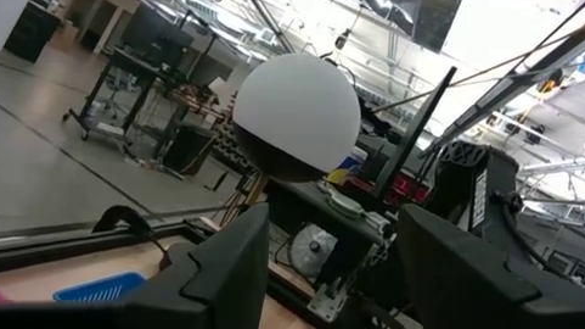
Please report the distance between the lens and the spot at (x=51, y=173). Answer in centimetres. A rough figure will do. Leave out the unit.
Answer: 252
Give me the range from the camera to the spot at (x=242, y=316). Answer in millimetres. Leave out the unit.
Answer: 76
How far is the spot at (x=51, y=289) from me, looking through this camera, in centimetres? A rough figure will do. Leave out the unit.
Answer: 44
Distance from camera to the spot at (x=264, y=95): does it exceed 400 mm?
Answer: Yes
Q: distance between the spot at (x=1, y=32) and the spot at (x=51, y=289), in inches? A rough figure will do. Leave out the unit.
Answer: 171
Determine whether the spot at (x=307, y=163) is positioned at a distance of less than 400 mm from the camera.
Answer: No
